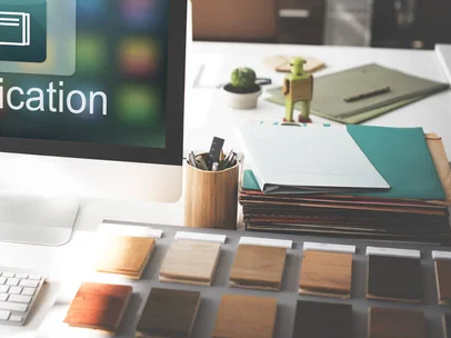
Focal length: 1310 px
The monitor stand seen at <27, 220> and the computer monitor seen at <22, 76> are 0.3 meters apart.
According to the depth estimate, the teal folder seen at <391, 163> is 2.2 meters from the camera.
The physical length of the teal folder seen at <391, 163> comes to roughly 0.3 meters.
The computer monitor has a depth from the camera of 2.1 meters.
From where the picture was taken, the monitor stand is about 2.2 meters away.
